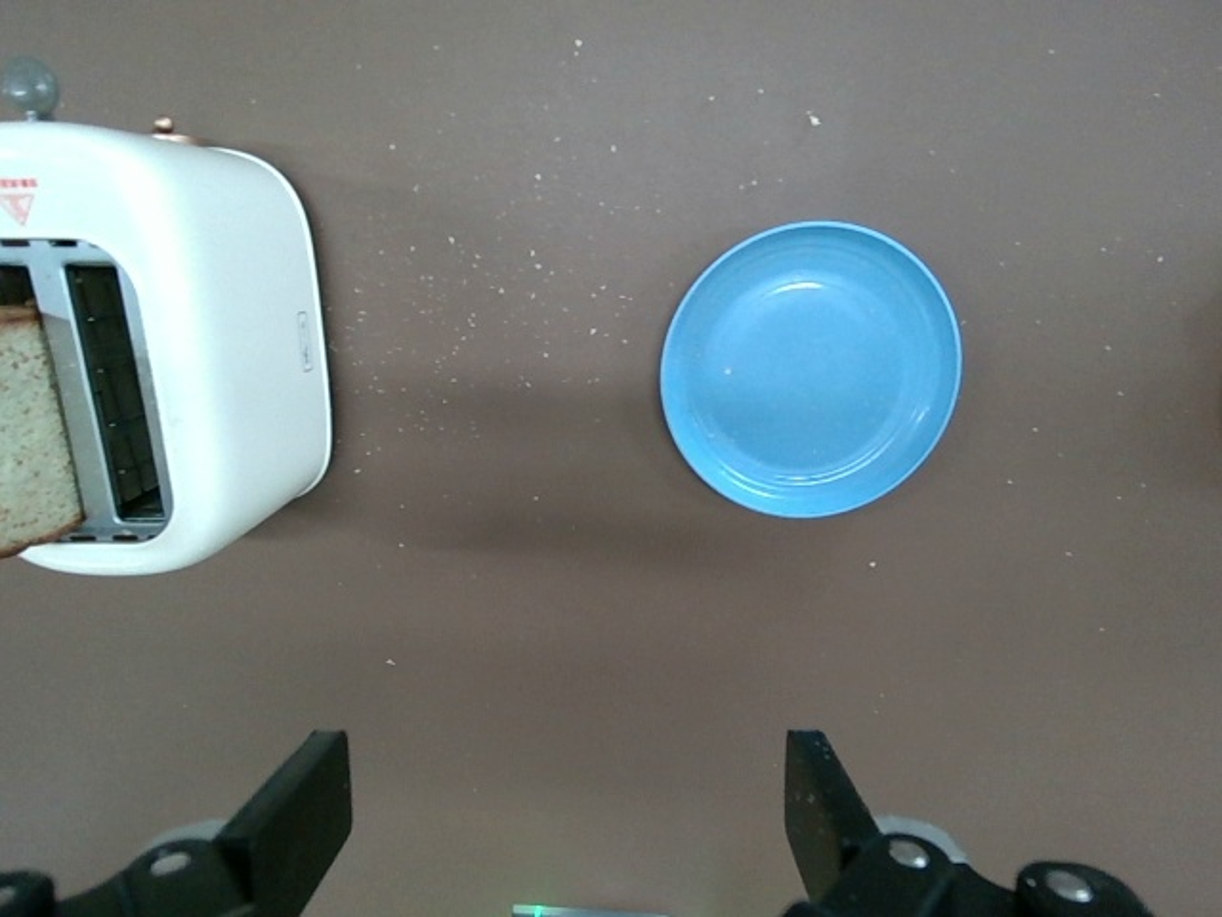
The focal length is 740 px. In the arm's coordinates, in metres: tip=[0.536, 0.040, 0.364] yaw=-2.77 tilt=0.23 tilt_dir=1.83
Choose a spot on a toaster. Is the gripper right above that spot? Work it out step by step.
Toaster: at (163, 256)
Going straight down, the gripper lands at: (614, 389)
Offset right in the picture: about -0.202 m
Offset up in the picture: about 0.101 m
Picture right, in the arm's axes = (cos(yaw), sin(yaw)) = (cos(-2.77), sin(-2.77)) = (-0.932, -0.363)
Picture up, in the arm's axes = (-sin(yaw), cos(yaw)) = (0.363, -0.932)
Move = offset right * picture right + offset up * picture up = -0.202 * (-0.932, -0.363) + 0.101 * (0.363, -0.932) = (0.225, -0.021) m
New position = tip + move = (0.536, 0.040) + (0.225, -0.021) = (0.761, 0.019) m
Length of the move = sqrt(0.225^2 + (-0.021)^2) = 0.226 m
Lined up (within 0.02 m)? 0.226 >= 0.02, so no
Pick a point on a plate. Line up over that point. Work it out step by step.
Plate: at (812, 354)
Going straight down, the gripper lands at: (614, 389)
Offset right in the picture: about 0.135 m
Offset up in the picture: about 0.024 m
Picture right, in the arm's axes = (cos(yaw), sin(yaw)) = (cos(-2.77), sin(-2.77)) = (-0.932, -0.363)
Picture up, in the arm's axes = (-sin(yaw), cos(yaw)) = (0.363, -0.932)
Move = offset right * picture right + offset up * picture up = 0.135 * (-0.932, -0.363) + 0.024 * (0.363, -0.932) = (-0.117, -0.071) m
New position = tip + move = (0.536, 0.040) + (-0.117, -0.071) = (0.419, -0.031) m
Length of the move = sqrt((-0.117)^2 + (-0.071)^2) = 0.137 m
Lined up to begin with (within 0.02 m)? 0.137 >= 0.02, so no
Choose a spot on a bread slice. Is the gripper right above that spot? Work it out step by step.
Bread slice: at (41, 501)
Going straight down, the gripper lands at: (614, 389)
Offset right in the picture: about -0.270 m
Offset up in the picture: about -0.009 m
Picture right, in the arm's axes = (cos(yaw), sin(yaw)) = (cos(-2.77), sin(-2.77)) = (-0.932, -0.363)
Picture up, in the arm's axes = (-sin(yaw), cos(yaw)) = (0.363, -0.932)
Move = offset right * picture right + offset up * picture up = -0.270 * (-0.932, -0.363) + (-0.009) * (0.363, -0.932) = (0.248, 0.106) m
New position = tip + move = (0.536, 0.040) + (0.248, 0.106) = (0.784, 0.146) m
Length of the move = sqrt(0.248^2 + 0.106^2) = 0.270 m
Lined up (within 0.02 m)? 0.270 >= 0.02, so no
